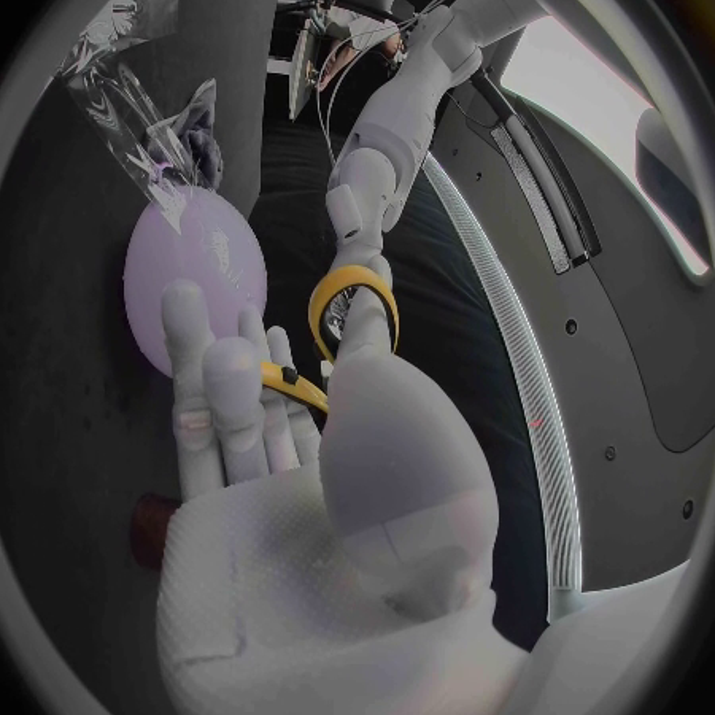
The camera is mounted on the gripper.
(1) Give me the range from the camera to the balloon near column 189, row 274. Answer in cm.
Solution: Close to 12.9 centimeters.
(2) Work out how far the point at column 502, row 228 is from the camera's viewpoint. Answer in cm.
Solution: Its depth is about 137.7 centimeters.
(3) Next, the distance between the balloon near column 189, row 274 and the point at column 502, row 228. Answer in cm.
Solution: Roughly 195.3 centimeters in a straight line.
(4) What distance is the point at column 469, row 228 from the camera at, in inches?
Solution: It's 66.8 inches away.
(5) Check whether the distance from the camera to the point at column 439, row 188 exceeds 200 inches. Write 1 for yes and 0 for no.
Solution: 0
